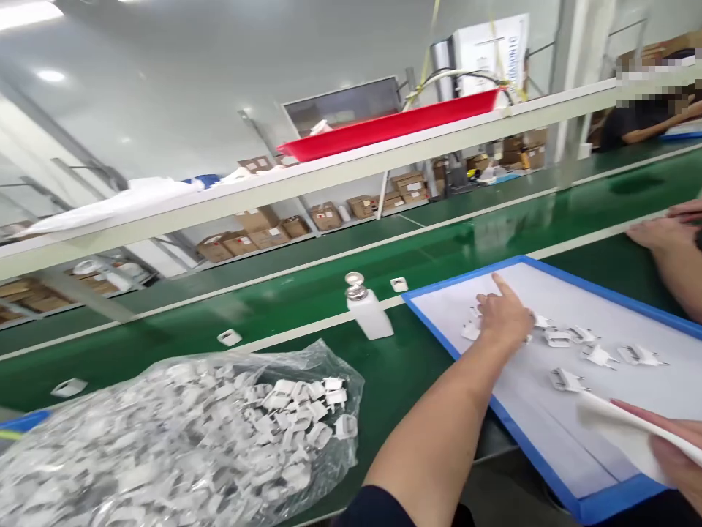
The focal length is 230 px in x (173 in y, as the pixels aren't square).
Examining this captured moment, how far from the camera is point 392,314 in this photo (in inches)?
21.22

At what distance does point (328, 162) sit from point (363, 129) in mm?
91

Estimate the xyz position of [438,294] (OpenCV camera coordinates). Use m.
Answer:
(0.213, 0.099, 0.541)

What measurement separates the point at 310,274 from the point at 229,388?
538mm

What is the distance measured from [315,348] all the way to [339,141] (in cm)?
46.6

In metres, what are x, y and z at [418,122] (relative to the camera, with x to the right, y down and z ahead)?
(0.119, -0.326, 0.389)

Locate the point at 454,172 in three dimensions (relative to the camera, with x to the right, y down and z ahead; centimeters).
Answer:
(67.1, -78.0, 142.2)

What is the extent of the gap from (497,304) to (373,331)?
0.809 feet

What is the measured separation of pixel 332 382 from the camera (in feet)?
1.385

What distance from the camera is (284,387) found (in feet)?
1.429

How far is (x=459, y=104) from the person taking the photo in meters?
0.388

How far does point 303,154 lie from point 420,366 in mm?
558

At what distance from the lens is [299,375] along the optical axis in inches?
18.15

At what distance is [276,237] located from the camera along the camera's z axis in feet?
10.389

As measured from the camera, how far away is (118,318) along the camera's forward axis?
1030 mm

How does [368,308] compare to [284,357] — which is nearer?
[284,357]

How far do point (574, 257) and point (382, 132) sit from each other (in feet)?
2.860

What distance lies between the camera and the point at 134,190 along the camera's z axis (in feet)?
1.395

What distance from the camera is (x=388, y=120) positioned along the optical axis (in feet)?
1.265
